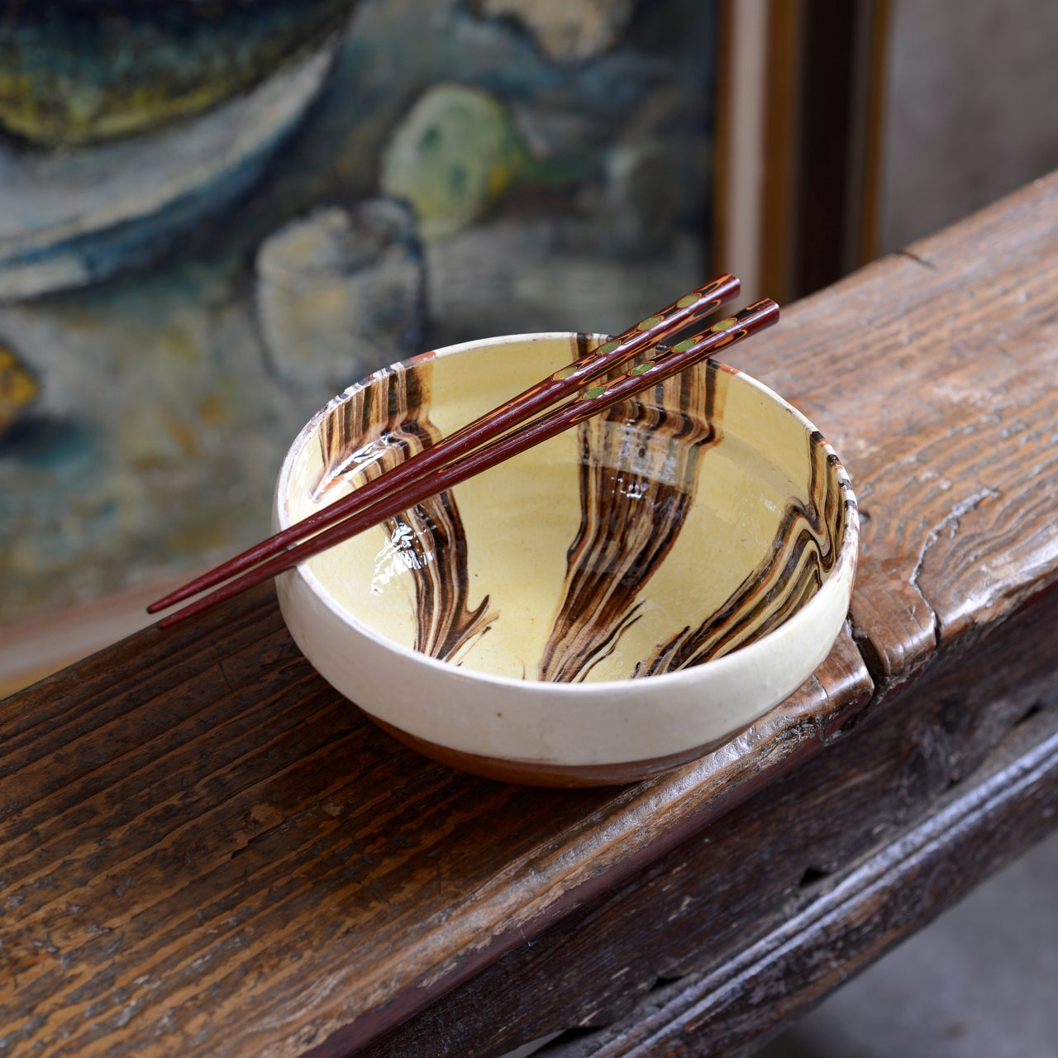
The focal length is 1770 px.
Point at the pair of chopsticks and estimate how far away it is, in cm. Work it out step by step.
Position in the image: (490, 439)
Edges: (151, 612), (765, 299)
Apparent size = √((765 - 151)² + (612 - 299)²) = 689 px
Real size ≈ 19.3 cm
Distance from the camera = focal length · real size / apparent size = 1770 · 19.3 / 689 = 49.6 cm
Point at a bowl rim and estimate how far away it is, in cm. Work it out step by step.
Position in the image: (582, 687)
Edges: (273, 509), (853, 573)
Apparent size = √((853 - 273)² + (573 - 509)²) = 584 px
Real size ≈ 14.4 cm
Distance from the camera = focal length · real size / apparent size = 1770 · 14.4 / 584 = 43.6 cm
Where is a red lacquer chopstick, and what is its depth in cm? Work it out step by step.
Position in the image: (498, 450)
Edges: (164, 620), (778, 307)
Apparent size = √((778 - 164)² + (620 - 307)²) = 689 px
Real size ≈ 19.3 cm
Distance from the camera = focal length · real size / apparent size = 1770 · 19.3 / 689 = 49.6 cm
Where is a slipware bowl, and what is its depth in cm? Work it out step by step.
Position in the image: (574, 566)
Edges: (278, 579), (854, 562)
Apparent size = √((854 - 278)² + (579 - 562)²) = 576 px
Real size ≈ 17.0 cm
Distance from the camera = focal length · real size / apparent size = 1770 · 17.0 / 576 = 52.2 cm
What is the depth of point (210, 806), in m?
0.460
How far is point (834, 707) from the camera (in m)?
0.491
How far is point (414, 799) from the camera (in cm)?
46.1
